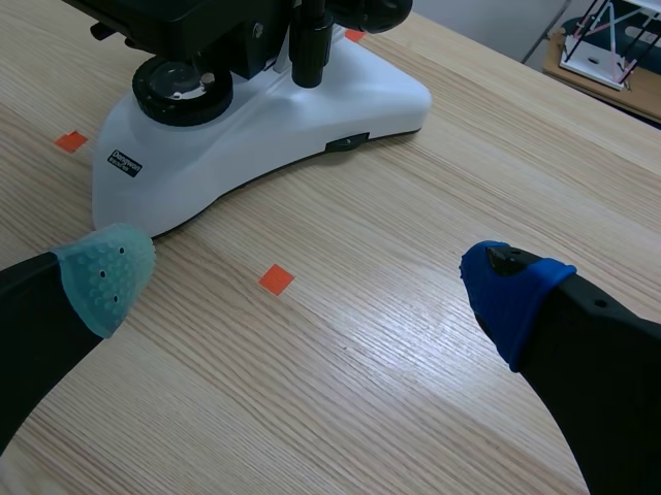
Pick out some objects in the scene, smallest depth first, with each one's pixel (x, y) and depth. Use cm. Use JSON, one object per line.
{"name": "white and black microscope", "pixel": [231, 94], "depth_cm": 27.3}
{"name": "orange tape square", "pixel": [277, 278], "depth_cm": 30.1}
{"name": "orange tape square", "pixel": [70, 142], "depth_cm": 33.5}
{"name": "orange tape square", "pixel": [354, 35], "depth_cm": 44.9}
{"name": "white metal frame stand", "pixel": [607, 68], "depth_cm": 99.5}

